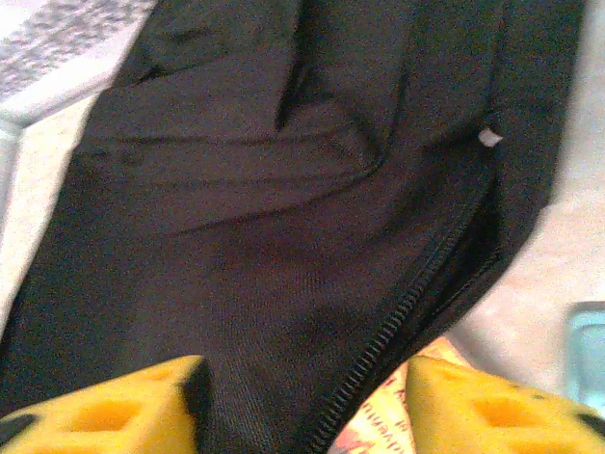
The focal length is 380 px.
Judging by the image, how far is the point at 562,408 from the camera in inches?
2.53

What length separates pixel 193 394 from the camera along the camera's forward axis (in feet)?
0.281

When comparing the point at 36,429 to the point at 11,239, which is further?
the point at 11,239

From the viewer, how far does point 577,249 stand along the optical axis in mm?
217

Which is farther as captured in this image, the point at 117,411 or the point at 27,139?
the point at 27,139

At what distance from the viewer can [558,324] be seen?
21.4 centimetres

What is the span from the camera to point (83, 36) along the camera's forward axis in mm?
502

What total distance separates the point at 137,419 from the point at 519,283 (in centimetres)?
23.0

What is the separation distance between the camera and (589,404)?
179 mm

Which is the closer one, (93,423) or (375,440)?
(93,423)

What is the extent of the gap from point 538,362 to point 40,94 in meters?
0.766

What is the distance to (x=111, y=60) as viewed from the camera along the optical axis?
54.2cm

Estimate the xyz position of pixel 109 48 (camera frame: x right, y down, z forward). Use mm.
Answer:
(-266, -245, 521)

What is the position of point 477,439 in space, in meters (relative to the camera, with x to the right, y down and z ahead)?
(0.027, 0.033, 0.058)

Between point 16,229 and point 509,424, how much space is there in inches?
28.95

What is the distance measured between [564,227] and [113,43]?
1.843 ft

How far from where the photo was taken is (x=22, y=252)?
581 millimetres

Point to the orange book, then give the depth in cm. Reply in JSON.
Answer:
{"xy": [401, 431], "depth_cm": 22.5}

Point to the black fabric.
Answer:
[286, 238]
